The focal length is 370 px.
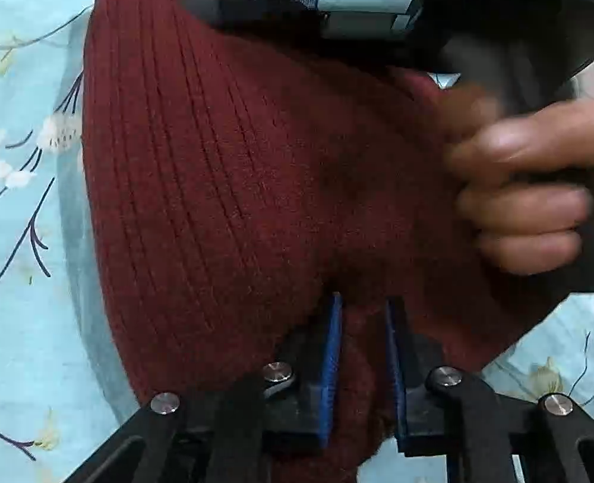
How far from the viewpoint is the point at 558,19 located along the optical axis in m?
0.081

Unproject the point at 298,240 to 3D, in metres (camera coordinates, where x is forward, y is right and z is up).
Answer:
(0.119, 0.000, 0.000)

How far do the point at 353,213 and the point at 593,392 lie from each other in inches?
9.68

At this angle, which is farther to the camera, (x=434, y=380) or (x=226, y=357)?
(x=226, y=357)

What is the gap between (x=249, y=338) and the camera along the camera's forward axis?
10.4 cm

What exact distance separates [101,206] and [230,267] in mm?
47

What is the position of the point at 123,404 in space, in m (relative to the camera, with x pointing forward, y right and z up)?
(0.103, -0.059, -0.053)

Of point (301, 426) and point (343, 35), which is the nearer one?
point (301, 426)

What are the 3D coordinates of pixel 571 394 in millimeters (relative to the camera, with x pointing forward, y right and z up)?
(188, 184, -114)

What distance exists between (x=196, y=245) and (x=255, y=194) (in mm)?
26

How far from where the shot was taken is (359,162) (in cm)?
14.1

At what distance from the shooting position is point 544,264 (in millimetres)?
105

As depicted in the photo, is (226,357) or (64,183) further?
(64,183)

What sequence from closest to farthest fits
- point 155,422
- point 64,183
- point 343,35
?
point 155,422 → point 64,183 → point 343,35

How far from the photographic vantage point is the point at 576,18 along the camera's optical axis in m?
0.076

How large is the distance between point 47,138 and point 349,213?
5.25 inches

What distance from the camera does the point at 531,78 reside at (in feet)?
0.316

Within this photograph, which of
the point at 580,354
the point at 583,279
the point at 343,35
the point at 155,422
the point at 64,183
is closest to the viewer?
the point at 155,422

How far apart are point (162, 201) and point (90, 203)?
0.027 m

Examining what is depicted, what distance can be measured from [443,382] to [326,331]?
0.037m

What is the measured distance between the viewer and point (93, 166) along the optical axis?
0.359 ft

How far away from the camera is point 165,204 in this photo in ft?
0.357

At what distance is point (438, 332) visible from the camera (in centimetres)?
13.2
